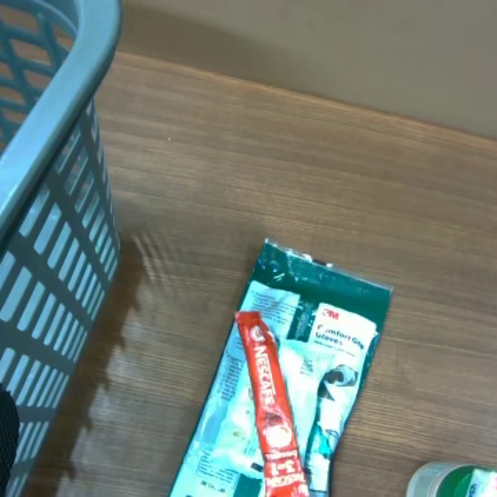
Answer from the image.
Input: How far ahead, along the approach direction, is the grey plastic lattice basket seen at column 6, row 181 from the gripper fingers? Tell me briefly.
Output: 9.1 centimetres in the pointing direction.
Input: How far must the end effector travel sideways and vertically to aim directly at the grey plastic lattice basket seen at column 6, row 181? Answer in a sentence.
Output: Shift it 10.0 centimetres left and 2.1 centimetres up.
